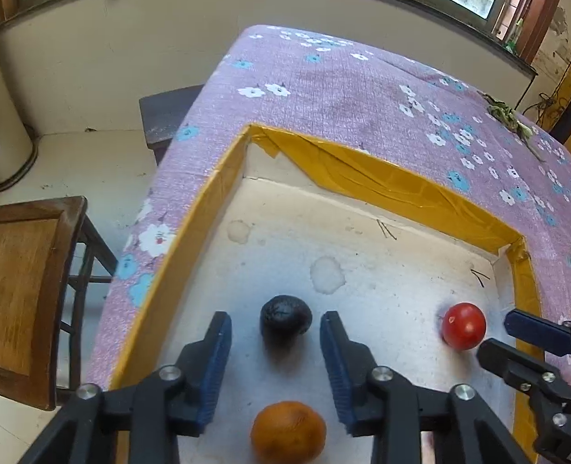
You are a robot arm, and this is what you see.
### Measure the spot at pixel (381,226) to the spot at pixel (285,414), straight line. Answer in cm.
Roughly 13.7 cm.

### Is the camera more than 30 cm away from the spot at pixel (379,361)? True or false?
False.

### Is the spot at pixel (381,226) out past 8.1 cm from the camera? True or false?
True.

